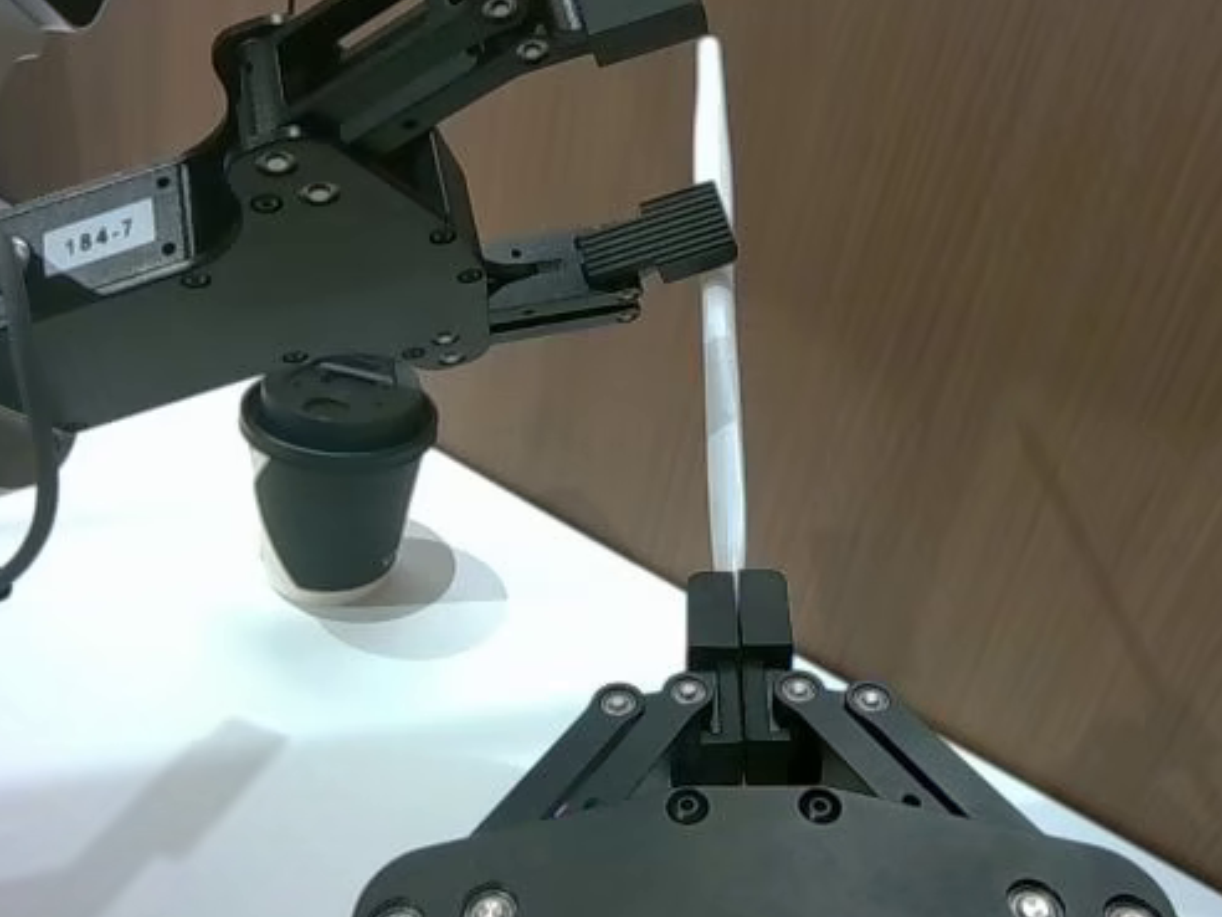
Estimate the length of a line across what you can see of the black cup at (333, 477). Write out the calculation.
Real size ≈ 7.5 cm
Edge pixels: (257, 494), (422, 459)
Apparent size = √((422 − 257)² + (494 − 459)²) = 169 px
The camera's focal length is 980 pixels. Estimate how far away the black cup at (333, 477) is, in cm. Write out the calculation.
Depth = focal length × real size ÷ apparent size = 980 × 7.5 ÷ 169 = 43.5 cm
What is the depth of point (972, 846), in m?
0.098
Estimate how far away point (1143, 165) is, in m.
0.377
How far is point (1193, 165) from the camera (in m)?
0.369
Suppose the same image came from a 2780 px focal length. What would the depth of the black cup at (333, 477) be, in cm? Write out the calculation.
Depth = focal length × real size ÷ apparent size = 2780 × 7.5 ÷ 169 = 123.4 cm
